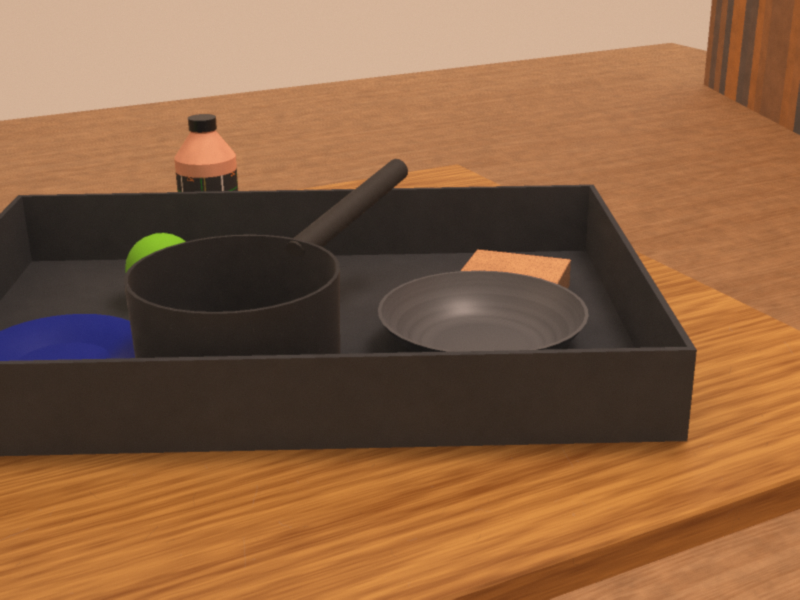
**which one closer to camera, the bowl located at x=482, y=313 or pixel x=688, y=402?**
Pixel x=688, y=402

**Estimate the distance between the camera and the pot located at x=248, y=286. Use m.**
~0.968 meters

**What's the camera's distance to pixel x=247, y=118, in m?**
~5.224 meters

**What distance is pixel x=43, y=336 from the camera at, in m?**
~0.970 meters

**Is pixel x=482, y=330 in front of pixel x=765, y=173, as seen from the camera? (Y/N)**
Y

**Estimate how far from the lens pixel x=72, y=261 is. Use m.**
~1.166 meters

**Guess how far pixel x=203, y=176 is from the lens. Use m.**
~1.164 meters

